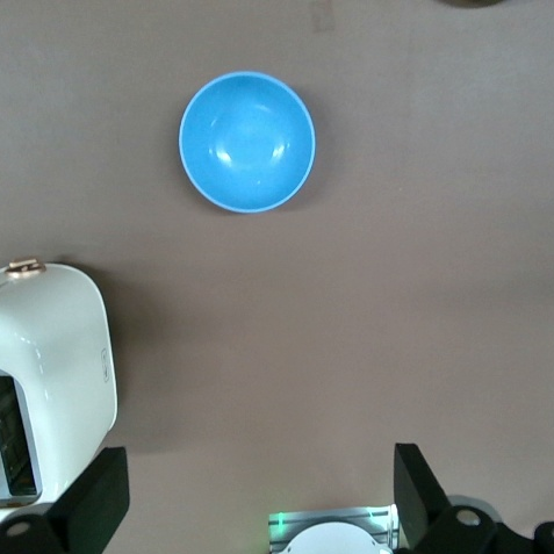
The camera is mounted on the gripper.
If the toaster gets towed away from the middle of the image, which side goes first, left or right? left
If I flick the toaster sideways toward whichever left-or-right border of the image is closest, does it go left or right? left
